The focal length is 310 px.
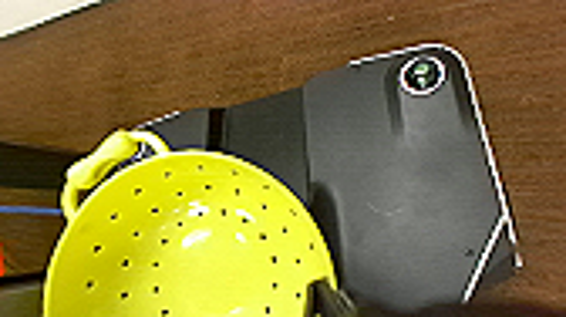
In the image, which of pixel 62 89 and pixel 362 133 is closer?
pixel 362 133

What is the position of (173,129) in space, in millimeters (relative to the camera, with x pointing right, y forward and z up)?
(-217, 607, 57)

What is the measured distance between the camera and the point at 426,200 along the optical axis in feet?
1.243

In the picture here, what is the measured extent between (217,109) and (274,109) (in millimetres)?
122

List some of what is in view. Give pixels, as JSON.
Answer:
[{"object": "yellow perforated bowl", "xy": [190, 241]}]

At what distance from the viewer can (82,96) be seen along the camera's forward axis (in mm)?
996

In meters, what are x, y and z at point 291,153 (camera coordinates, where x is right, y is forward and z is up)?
(0.015, 0.505, 0.008)

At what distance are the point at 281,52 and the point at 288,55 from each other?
2.9 cm

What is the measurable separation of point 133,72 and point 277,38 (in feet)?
1.606

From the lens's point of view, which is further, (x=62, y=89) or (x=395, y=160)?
(x=62, y=89)

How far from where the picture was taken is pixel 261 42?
2.686 feet

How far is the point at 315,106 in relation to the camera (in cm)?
47.3

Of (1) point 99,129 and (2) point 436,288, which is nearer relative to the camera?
(2) point 436,288

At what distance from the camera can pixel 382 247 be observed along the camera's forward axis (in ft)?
1.259

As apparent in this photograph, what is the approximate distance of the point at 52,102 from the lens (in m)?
1.047

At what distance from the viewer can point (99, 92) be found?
3.231 feet

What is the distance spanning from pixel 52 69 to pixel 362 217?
3.967 ft

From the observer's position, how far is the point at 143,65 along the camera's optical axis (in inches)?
36.89
